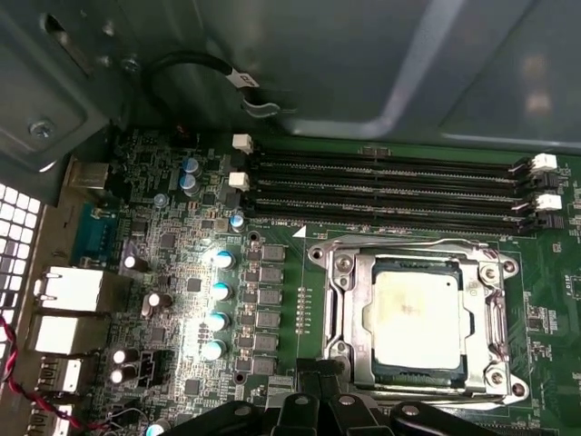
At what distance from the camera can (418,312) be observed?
163 millimetres

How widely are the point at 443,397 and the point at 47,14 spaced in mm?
204

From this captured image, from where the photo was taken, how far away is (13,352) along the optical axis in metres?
0.108

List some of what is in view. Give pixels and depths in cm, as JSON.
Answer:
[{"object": "cpu cover", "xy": [418, 266], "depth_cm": 17.2}, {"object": "grey case wall", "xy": [363, 64], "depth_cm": 14.3}, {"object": "green board", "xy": [181, 272], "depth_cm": 17.6}]

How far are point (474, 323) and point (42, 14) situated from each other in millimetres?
197

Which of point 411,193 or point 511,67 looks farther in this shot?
point 411,193

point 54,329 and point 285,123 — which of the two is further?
point 285,123

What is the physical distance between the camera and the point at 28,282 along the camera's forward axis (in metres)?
0.141

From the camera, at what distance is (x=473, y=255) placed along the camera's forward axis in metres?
0.174

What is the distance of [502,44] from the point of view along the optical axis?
12.3 centimetres

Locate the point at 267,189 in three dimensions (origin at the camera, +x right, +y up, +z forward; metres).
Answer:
(-0.011, 0.017, 0.183)

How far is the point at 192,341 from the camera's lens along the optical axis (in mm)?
168

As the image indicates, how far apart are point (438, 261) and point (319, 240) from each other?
58mm

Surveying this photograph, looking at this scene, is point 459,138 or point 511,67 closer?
point 511,67

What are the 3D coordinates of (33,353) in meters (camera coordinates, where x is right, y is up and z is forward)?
(-0.105, -0.053, 0.145)

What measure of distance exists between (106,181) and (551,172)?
21.0 cm

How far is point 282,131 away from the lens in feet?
0.636

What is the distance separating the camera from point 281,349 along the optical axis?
6.58 inches
